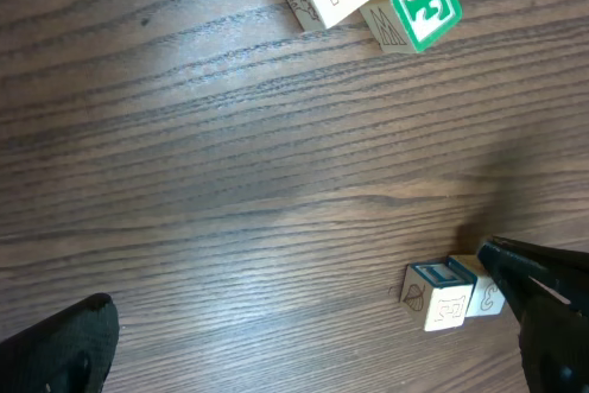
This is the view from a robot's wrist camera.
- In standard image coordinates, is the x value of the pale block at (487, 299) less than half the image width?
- No
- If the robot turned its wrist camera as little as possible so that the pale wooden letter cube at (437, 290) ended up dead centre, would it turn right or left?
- Right
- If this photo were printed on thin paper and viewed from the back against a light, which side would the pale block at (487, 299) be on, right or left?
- Left
